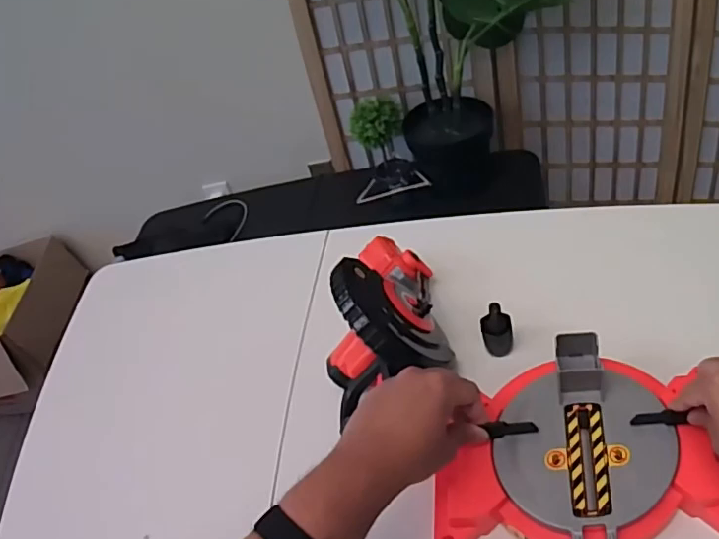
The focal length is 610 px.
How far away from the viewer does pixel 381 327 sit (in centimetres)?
50.9

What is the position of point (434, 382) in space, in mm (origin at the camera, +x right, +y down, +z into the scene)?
(52, 80, 421)

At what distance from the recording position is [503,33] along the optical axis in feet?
3.549

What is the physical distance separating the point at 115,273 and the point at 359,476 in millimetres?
612

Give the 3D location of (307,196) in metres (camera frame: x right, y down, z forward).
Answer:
(-0.127, -0.174, 1.435)

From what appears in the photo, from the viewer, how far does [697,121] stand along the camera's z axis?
1.158 meters

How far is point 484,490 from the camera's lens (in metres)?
0.442

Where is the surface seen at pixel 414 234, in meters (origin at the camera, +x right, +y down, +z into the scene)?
(0.065, -0.041, 0.720)

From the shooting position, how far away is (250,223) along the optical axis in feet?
4.548

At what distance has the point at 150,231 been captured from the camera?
4.759ft

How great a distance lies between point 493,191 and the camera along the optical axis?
124.8 centimetres

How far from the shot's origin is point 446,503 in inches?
17.67

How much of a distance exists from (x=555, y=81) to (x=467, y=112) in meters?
0.230

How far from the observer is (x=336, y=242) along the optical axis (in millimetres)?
767
